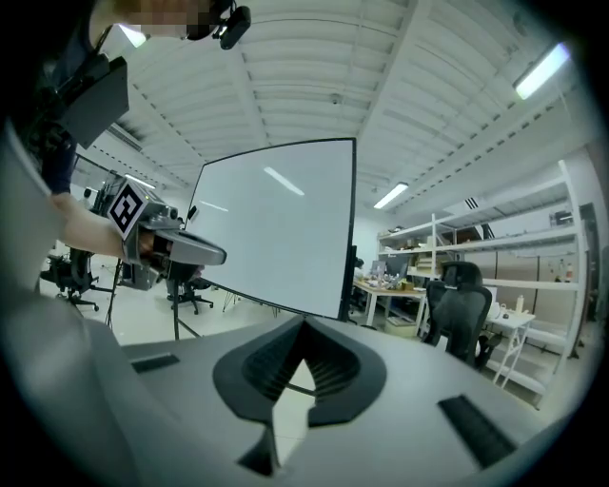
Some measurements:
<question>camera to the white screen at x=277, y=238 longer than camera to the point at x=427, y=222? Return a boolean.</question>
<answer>False</answer>
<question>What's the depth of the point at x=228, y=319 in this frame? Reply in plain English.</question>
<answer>It's about 1.86 m away.</answer>
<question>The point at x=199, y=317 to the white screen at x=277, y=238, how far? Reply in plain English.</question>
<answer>Somewhere around 2.03 m.</answer>
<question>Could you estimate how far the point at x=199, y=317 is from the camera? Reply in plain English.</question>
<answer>That's 1.67 m.</answer>
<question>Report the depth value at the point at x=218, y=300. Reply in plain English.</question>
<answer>The camera is 2.48 m from the point at x=218, y=300.</answer>
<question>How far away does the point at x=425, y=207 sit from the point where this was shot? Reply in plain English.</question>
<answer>Somewhere near 2.73 m.</answer>
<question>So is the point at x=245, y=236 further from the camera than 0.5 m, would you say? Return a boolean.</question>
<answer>True</answer>
